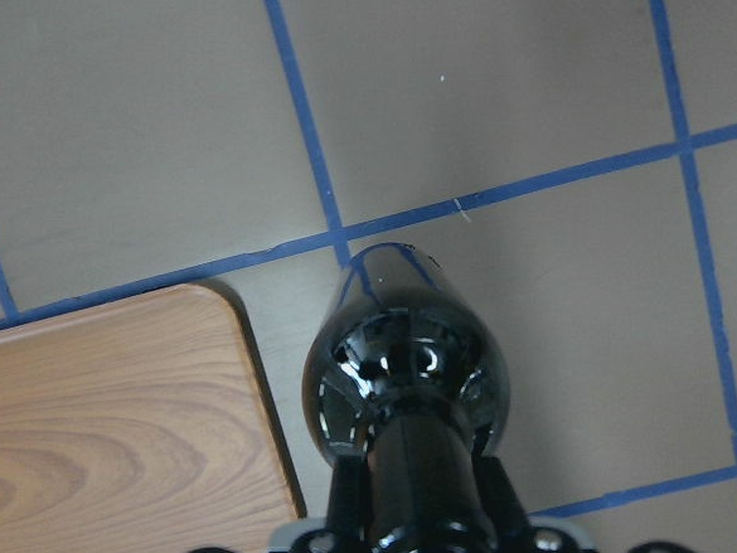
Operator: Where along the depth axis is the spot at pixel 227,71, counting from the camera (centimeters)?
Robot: 39.5cm.
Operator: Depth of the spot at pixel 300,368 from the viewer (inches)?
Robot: 16.6in.
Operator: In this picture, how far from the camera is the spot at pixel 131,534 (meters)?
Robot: 0.441m.
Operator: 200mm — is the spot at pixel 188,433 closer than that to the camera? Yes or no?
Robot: No.
